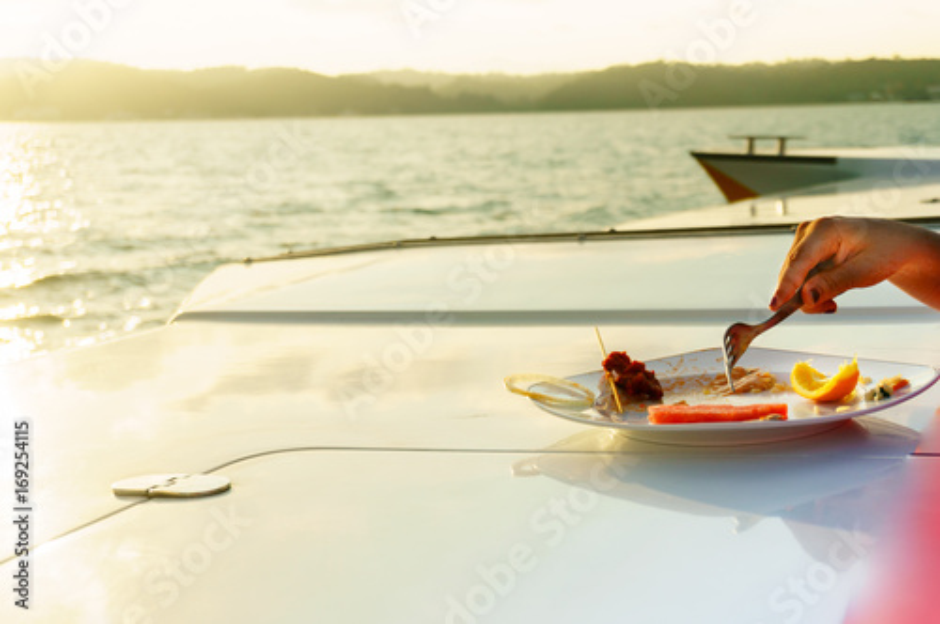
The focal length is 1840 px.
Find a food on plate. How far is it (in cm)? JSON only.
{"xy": [715, 414], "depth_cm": 135.8}
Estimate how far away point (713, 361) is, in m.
1.534
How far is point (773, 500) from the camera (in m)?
1.284
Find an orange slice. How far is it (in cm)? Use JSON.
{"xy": [822, 382], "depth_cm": 142.5}
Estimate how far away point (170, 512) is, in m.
1.328
